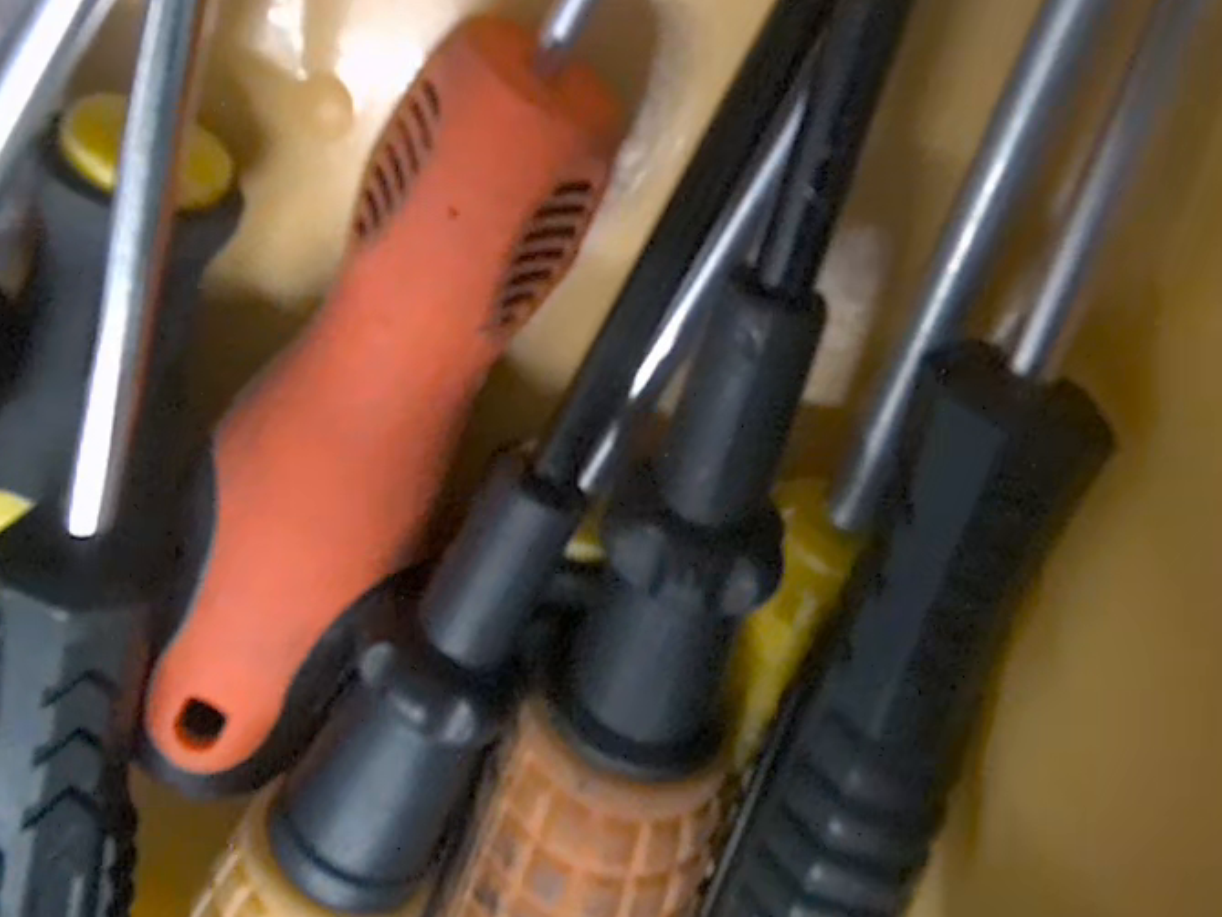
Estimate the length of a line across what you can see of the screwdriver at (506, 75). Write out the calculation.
Real size ≈ 1.7 cm
Edge pixels: (441, 41), (620, 136)
Apparent size = √((620 − 441)² + (136 − 41)²) = 203 px
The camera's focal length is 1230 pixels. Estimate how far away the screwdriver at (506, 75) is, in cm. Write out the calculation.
Distance from the camera = focal length × real size / apparent size = 1230 × 1.7 / 203 = 10.3 cm
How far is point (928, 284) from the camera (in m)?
0.107
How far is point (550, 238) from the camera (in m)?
0.107
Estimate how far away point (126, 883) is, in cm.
12.4
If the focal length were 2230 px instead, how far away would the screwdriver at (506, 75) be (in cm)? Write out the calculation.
Distance from the camera = focal length × real size / apparent size = 2230 × 1.7 / 203 = 18.7 cm
